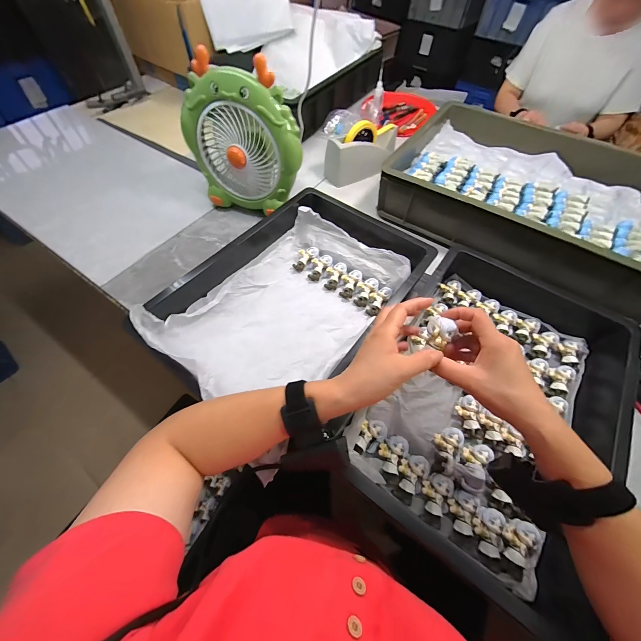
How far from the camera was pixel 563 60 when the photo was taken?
788 millimetres

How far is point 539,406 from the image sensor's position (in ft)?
0.815

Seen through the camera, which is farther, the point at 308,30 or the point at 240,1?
the point at 308,30

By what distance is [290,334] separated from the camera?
1.588 ft

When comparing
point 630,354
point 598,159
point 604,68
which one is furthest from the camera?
point 604,68

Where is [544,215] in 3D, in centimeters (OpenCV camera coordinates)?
(43.9, -20.5, 53.8)

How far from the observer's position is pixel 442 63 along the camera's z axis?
1526mm

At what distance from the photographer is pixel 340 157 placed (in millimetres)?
644

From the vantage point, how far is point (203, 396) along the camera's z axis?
0.330m

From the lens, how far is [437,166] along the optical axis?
624mm

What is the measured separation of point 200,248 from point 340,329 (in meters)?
0.344

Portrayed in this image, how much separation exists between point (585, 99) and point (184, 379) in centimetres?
127.0

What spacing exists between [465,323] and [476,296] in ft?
0.736

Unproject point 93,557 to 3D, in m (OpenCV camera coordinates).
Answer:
(-0.145, 0.152, 0.176)

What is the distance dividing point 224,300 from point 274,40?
0.946 m

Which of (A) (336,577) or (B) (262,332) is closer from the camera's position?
(A) (336,577)

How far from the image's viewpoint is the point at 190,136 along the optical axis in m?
0.526

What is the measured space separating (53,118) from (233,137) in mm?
1781

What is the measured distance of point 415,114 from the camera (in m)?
0.849

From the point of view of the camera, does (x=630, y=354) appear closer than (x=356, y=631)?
No

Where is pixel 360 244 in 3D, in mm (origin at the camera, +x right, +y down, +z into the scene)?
(76, -145, 525)

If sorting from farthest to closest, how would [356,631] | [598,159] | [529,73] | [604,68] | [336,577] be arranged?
[529,73] > [604,68] > [598,159] > [336,577] > [356,631]

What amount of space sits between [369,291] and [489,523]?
14.41 inches
